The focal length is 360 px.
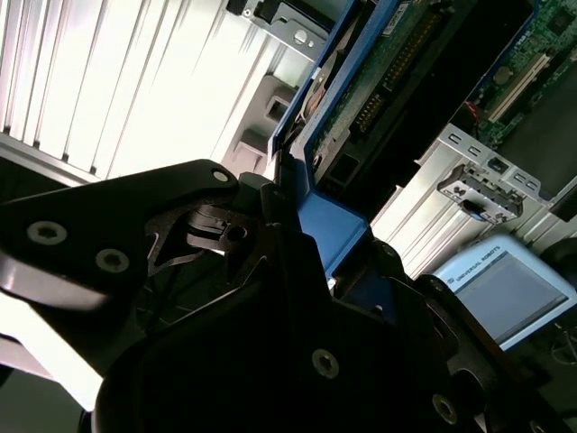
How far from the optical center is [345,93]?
5.79 inches

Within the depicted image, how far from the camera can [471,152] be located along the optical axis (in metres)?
0.304

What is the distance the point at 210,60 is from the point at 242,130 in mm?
92

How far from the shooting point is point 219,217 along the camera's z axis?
0.364 ft

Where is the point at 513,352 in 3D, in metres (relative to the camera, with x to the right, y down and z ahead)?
(1.190, 0.724, 1.857)

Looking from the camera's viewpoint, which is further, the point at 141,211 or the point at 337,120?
the point at 337,120

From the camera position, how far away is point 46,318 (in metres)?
0.064

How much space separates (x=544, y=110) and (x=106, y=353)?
515mm

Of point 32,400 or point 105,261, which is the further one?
point 32,400

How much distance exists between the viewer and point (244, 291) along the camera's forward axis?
0.271 ft

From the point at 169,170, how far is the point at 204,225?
2.0 cm

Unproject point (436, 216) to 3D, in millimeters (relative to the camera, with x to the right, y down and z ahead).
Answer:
(227, 3, 540)

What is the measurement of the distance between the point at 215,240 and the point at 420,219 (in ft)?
1.590

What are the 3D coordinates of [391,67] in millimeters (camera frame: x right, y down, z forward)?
(34, -49, 117)

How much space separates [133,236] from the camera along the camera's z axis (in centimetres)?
7.6

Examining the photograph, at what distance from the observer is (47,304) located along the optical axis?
6.5cm

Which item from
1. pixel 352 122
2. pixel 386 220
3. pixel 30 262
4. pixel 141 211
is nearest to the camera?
pixel 30 262

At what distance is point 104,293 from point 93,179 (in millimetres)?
521

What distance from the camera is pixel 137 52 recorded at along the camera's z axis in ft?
1.412

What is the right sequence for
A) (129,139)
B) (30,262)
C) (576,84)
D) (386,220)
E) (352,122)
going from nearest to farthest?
(30,262) → (352,122) → (576,84) → (129,139) → (386,220)

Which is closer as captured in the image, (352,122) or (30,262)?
(30,262)

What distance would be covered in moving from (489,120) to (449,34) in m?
0.391

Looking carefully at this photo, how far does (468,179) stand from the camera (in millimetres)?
363
